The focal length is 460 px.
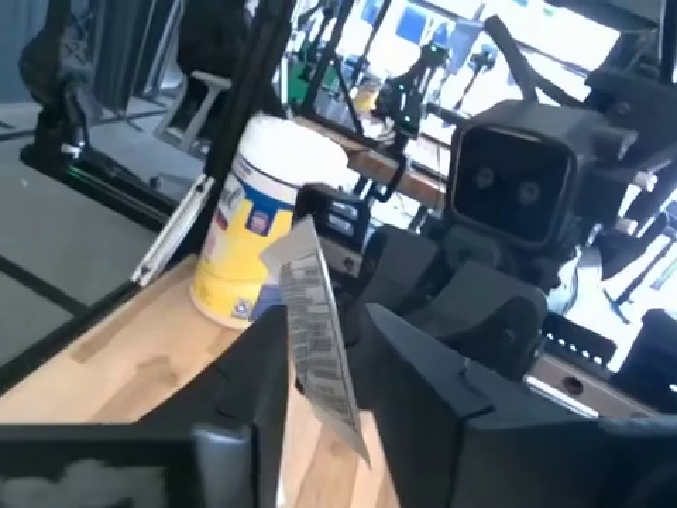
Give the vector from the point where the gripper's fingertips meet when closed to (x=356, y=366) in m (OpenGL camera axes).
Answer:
(0.006, -0.015, -0.025)

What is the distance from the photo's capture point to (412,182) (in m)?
1.44

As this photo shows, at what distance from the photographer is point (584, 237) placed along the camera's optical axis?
0.18 meters

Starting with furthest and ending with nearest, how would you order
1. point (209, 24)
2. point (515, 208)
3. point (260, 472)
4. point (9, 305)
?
point (209, 24) > point (9, 305) > point (515, 208) > point (260, 472)

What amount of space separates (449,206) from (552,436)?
15.4cm

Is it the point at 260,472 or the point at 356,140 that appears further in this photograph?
the point at 356,140

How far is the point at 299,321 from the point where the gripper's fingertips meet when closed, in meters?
0.01

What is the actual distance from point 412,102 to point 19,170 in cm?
187.2

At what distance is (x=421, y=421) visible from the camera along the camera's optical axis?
7.5 cm

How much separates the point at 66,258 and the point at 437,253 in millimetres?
1880

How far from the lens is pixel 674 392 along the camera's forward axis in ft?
0.51

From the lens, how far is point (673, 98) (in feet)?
0.65

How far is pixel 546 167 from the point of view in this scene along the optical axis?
17.1cm

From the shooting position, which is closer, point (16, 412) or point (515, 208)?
point (515, 208)

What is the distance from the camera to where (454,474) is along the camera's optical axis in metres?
0.07

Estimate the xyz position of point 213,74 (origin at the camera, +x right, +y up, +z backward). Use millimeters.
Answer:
(-508, 732, -1818)

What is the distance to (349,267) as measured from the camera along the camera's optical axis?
221 mm

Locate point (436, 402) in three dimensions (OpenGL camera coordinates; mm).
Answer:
(14, -22, -69)

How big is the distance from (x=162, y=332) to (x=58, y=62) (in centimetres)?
39.5

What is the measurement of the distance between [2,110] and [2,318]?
187.7cm

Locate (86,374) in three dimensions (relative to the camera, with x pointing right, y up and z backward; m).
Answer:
(-0.209, -0.100, -0.361)

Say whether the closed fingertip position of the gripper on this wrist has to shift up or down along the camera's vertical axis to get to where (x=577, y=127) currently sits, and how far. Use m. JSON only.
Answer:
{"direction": "up", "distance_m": 0.062}

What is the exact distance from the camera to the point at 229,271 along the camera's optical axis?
0.46m

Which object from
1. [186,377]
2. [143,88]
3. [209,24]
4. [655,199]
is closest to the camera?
[655,199]

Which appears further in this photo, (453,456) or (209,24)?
(209,24)

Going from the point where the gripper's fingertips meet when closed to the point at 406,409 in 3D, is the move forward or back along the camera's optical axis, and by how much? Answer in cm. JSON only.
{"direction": "back", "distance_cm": 2.9}

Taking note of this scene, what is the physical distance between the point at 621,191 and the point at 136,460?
18.2 centimetres
